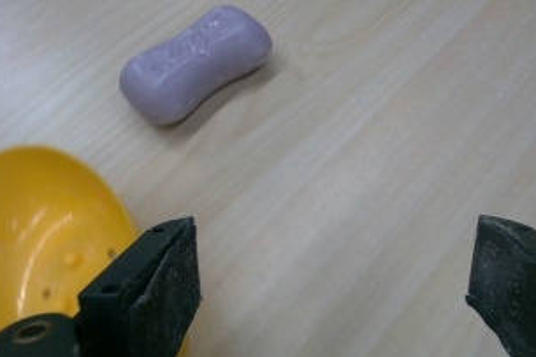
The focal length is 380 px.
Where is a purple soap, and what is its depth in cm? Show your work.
Location: (195, 62)
Opposite edges: (132, 106), (256, 21)
Size in the image = √((256 - 132)² + (106 - 21)²) = 150 px
Physical size ≈ 8.9 cm
Distance = focal length × physical size / size in the image = 380 × 8.9 / 150 = 22.5 cm
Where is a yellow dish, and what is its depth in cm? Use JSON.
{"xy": [13, 255], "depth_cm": 16.6}
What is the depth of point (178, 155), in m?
0.225
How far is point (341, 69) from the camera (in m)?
0.248
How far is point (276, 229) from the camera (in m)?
0.201
